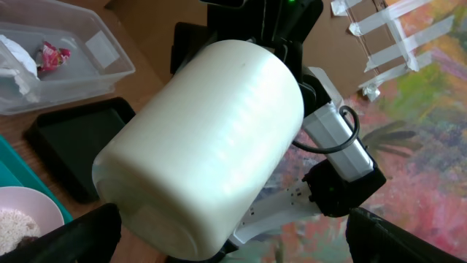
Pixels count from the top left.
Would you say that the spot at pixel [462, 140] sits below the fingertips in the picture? no
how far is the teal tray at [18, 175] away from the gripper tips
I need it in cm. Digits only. 43.4
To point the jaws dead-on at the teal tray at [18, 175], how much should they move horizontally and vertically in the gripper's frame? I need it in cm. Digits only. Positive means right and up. [-33.7, -15.1]
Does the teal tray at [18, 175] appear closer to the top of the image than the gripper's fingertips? yes
